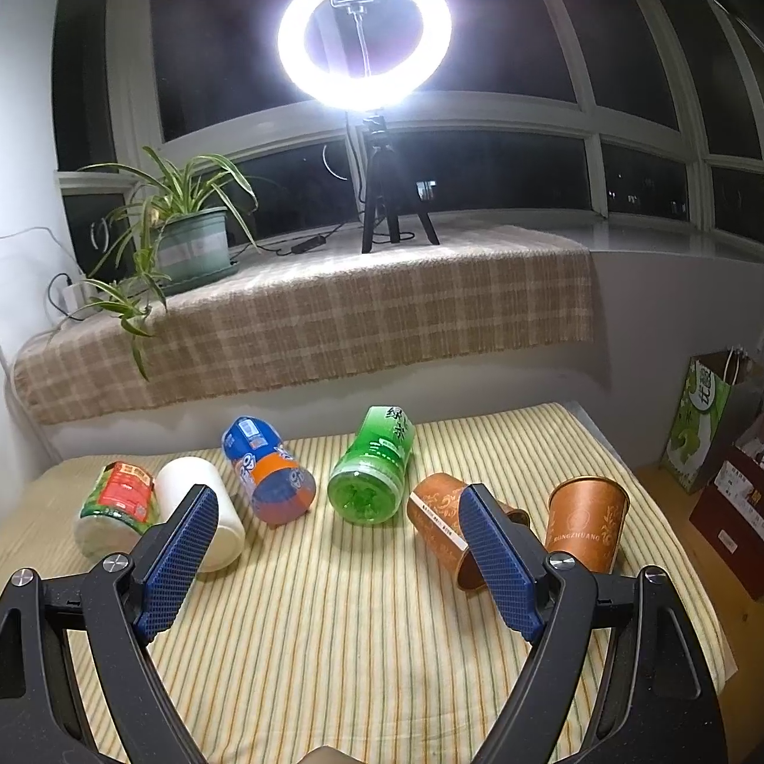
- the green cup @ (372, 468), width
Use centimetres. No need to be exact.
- 6 cm, roughly.
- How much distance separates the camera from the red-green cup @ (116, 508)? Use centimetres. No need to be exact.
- The camera is 26 cm from the red-green cup @ (116, 508).
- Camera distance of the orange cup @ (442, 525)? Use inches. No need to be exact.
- Close to 9 in.
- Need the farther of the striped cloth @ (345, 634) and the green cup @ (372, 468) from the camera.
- The green cup is farther.
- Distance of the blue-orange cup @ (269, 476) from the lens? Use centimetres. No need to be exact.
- It's roughly 30 cm from the lens.
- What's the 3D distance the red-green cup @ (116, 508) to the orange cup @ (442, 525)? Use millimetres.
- That's roughly 268 mm.
